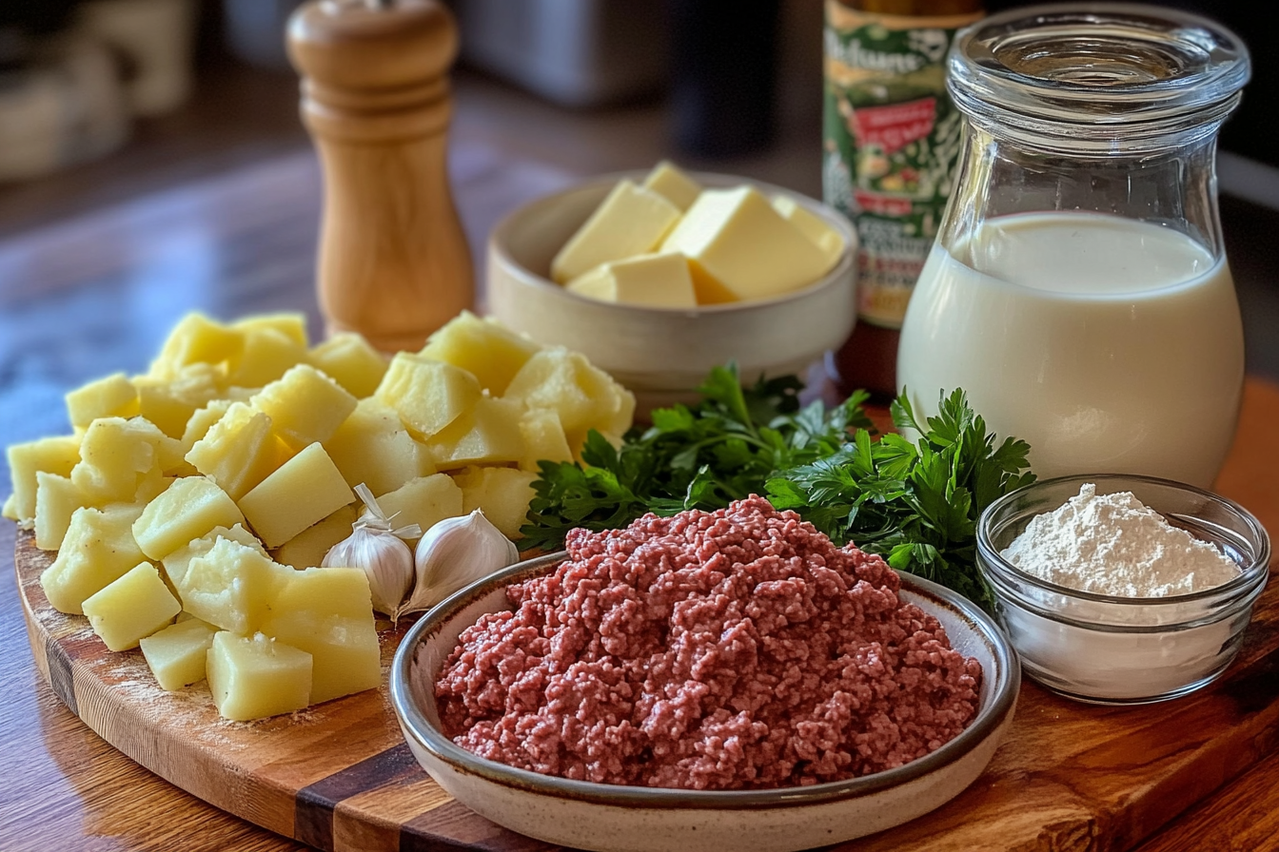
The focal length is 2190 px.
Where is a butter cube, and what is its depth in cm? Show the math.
Position in the image: (743, 248)
Opposite edges: (676, 226), (824, 272)
Apparent span = sqrt((824 - 676)^2 + (272 - 226)^2) = 155 px
Real span: about 5.9 cm
Depth = focal length * real span / apparent span = 2190 * 5.9 / 155 = 83.4 cm
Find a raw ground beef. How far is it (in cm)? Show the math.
Position in the image: (707, 662)
Opposite edges: (446, 666), (976, 662)
Apparent span = sqrt((976 - 446)^2 + (666 - 662)^2) = 530 px
Real span: about 14.9 cm
Depth = focal length * real span / apparent span = 2190 * 14.9 / 530 = 61.6 cm
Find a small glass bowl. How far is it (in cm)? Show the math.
Position in the image: (1123, 625)
Opposite edges: (995, 597), (1253, 599)
Apparent span = sqrt((1253 - 995)^2 + (599 - 597)^2) = 258 px
Real span: about 7.5 cm
Depth = focal length * real span / apparent span = 2190 * 7.5 / 258 = 63.7 cm
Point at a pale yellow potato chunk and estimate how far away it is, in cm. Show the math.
Position in the image: (329, 629)
Opposite edges: (304, 571), (358, 691)
Apparent span = sqrt((358 - 304)^2 + (691 - 571)^2) = 132 px
Real span: about 4.0 cm
Depth = focal length * real span / apparent span = 2190 * 4.0 / 132 = 66.4 cm
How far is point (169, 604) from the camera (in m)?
0.666
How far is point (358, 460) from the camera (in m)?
0.719
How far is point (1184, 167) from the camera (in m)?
0.697
